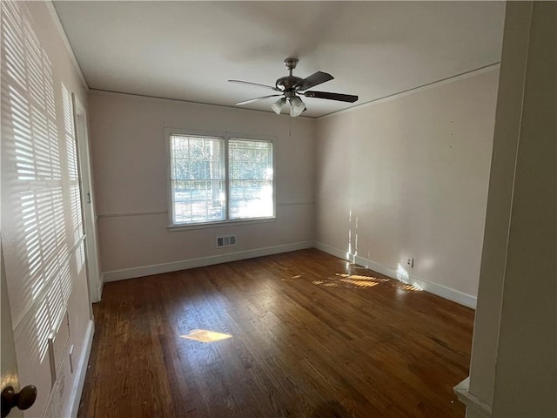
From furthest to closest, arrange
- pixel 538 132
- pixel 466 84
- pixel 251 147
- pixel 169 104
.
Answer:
pixel 251 147, pixel 169 104, pixel 466 84, pixel 538 132

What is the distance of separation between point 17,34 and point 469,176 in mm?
3684

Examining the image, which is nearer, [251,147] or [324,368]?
[324,368]

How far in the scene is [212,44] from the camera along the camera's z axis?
231cm

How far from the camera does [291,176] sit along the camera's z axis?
5125 mm

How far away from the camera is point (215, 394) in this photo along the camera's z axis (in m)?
1.86

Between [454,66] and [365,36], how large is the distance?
121 cm

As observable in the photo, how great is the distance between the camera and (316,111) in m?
4.64

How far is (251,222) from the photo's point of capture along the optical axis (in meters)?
4.80

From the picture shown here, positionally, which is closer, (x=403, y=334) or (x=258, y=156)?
(x=403, y=334)

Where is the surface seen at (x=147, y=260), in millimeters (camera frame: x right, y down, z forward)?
(-1899, 751, 4016)

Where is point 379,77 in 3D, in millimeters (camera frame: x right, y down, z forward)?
(1117, -1456, 3078)

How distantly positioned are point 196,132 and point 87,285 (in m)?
2.52

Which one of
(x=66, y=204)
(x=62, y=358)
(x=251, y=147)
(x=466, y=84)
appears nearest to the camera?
(x=62, y=358)

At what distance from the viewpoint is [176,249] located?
4.21 m

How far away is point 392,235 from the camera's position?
3904mm

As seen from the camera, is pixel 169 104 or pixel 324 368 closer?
pixel 324 368

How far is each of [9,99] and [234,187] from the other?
3557 mm

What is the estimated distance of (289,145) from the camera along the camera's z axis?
16.5ft

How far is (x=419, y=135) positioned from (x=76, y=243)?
3.77 m

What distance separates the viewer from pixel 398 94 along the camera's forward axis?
364 cm

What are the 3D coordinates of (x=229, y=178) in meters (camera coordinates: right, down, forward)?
(-0.80, -0.49, 4.53)

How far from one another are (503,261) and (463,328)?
2.55 m
